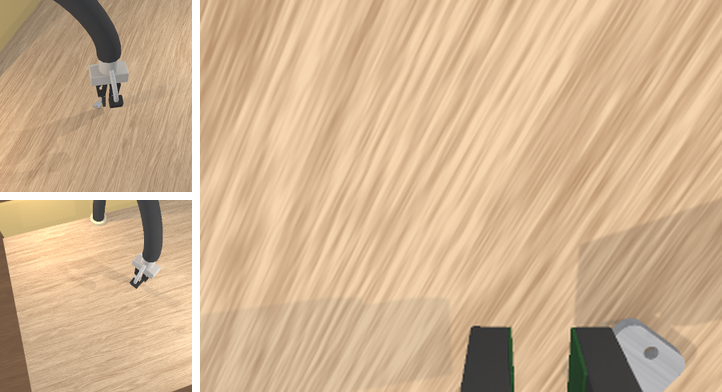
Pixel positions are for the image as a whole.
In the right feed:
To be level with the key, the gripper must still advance 0.8 inches.
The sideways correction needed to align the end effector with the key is 1.2 inches to the right.
